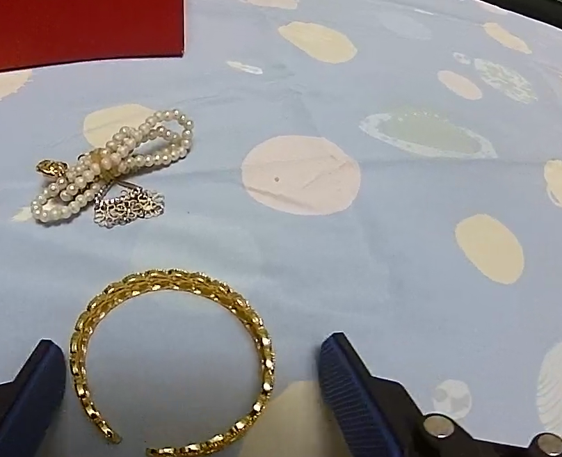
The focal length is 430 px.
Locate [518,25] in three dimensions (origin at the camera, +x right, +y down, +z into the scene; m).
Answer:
(0.246, -0.192, 0.341)

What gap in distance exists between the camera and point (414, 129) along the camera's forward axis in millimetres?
198

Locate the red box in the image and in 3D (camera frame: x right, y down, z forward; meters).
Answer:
[21,19], at (-0.125, -0.107, 0.167)

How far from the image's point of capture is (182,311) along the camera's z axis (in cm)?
12.5

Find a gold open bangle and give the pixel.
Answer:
(174, 282)

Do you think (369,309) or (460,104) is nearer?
(369,309)

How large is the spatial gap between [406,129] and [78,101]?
0.156m

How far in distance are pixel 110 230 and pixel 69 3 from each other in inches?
4.82

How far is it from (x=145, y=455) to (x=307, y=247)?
84mm

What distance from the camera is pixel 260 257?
0.141m

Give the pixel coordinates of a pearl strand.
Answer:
(112, 165)

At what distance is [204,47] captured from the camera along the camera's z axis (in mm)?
217

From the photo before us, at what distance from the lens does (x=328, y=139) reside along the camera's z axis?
183 mm

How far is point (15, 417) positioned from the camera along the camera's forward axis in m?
0.070

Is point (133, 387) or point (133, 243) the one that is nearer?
point (133, 387)

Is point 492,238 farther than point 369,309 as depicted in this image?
Yes

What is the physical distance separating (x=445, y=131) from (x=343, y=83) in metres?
0.058

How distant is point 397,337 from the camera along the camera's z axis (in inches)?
5.14

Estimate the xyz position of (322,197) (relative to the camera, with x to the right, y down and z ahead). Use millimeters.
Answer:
(16, -12, 161)

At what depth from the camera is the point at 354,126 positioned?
0.192 m
